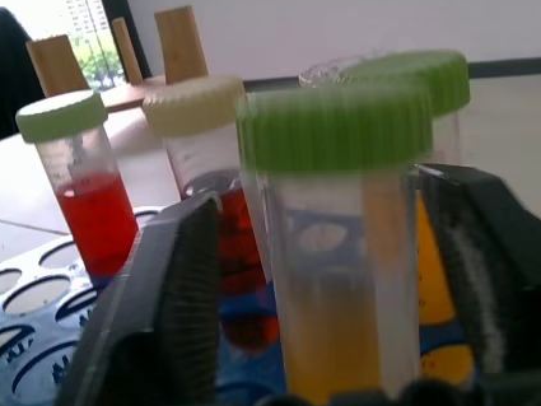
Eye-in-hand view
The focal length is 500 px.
How far is the surface at [484, 219] located from the surface at [304, 135] (m)? Number only. -> 0.032
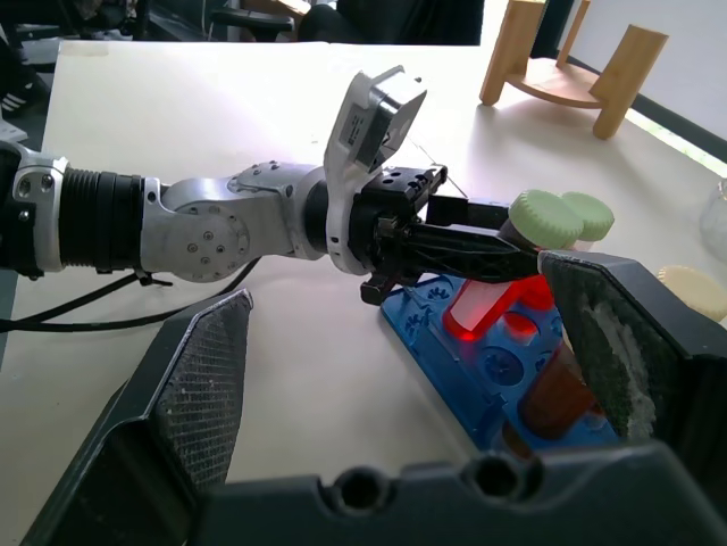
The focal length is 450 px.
How far is the surface at [108, 125] located from the surface at [392, 192] (m)? Number only. -> 0.359
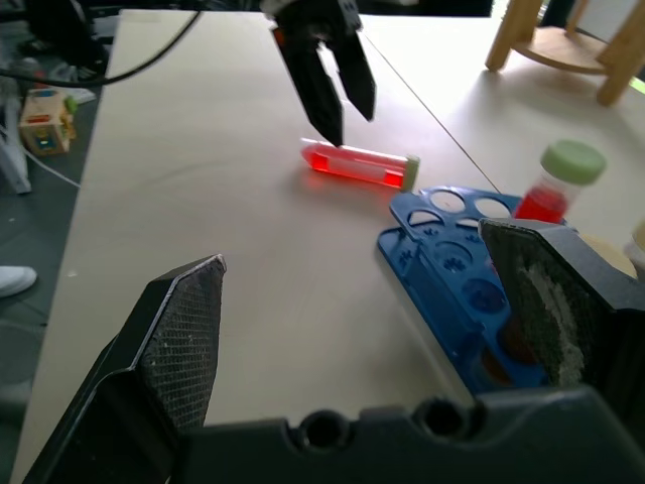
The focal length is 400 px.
How far is the surface at [407, 288] located from the surface at [141, 363] (m)? Number only. -> 0.245
